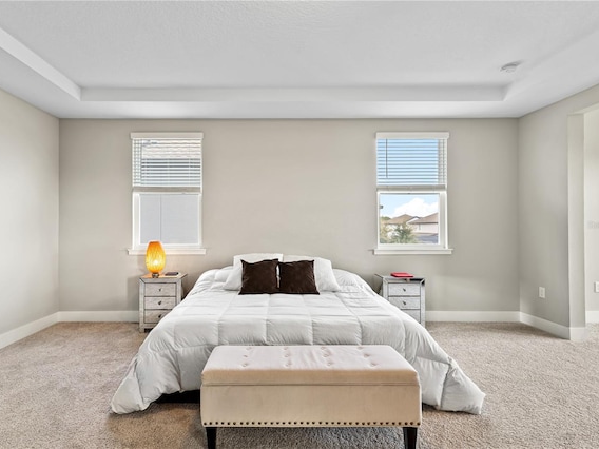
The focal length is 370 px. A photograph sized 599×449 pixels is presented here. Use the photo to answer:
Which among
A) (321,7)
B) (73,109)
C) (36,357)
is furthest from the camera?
(73,109)

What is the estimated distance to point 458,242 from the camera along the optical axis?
4.76 m

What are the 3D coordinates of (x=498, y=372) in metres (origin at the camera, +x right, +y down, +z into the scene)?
(1.65, 1.23, 3.12)

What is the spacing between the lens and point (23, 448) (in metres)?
2.01

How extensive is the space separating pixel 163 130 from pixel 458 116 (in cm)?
370

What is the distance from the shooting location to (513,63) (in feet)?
11.4

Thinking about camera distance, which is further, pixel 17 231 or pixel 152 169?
pixel 152 169

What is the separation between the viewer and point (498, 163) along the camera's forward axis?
15.7 feet

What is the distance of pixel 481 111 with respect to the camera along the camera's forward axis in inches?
175

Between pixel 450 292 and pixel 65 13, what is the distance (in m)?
4.80

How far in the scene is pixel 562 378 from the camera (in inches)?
119

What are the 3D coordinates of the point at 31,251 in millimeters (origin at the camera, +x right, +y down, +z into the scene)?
(-3054, 306, 4091)

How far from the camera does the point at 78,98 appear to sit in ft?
12.7

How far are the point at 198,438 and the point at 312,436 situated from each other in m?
0.66

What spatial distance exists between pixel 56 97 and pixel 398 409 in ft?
14.1

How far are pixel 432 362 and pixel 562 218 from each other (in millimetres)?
2762

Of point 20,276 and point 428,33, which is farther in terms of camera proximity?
point 20,276

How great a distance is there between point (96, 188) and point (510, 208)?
527 centimetres

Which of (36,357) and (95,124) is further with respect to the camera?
(95,124)

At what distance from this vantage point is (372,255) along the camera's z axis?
471cm

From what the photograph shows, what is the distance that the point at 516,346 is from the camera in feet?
12.4

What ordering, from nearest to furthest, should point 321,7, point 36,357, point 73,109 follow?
point 321,7 → point 36,357 → point 73,109

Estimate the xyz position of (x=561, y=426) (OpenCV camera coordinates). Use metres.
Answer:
(1.61, 1.24, 2.31)
